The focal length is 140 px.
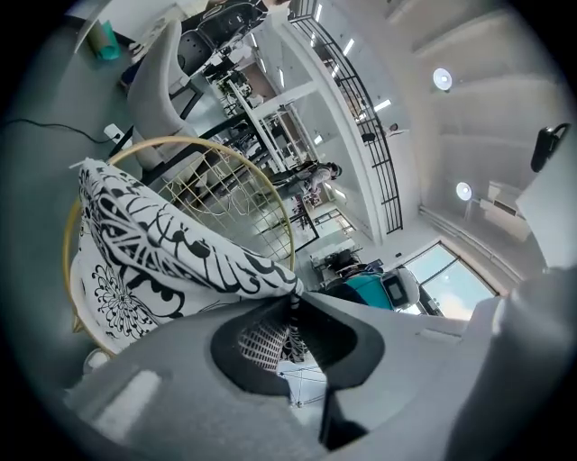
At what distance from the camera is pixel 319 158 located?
3.32 metres

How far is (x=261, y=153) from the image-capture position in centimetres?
85.2

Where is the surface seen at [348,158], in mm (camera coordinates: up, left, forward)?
(1896, -1584, 3282)

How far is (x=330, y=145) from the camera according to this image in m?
3.87

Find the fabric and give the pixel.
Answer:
(153, 242)

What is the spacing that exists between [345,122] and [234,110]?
2.85 meters

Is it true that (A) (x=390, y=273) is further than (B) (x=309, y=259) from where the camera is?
No

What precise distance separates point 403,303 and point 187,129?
1411 millimetres

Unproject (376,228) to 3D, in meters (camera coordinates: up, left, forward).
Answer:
(0.017, -2.823, 4.010)

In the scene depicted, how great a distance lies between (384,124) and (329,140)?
70.96 inches

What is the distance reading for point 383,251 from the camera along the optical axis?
3.94m

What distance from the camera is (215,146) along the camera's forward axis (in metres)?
0.25

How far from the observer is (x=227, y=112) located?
9.108 ft

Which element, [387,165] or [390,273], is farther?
[387,165]

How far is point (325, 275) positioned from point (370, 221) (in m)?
2.25

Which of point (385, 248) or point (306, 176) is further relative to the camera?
point (385, 248)

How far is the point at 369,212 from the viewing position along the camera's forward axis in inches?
148.92

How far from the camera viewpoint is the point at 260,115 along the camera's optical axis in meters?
2.59
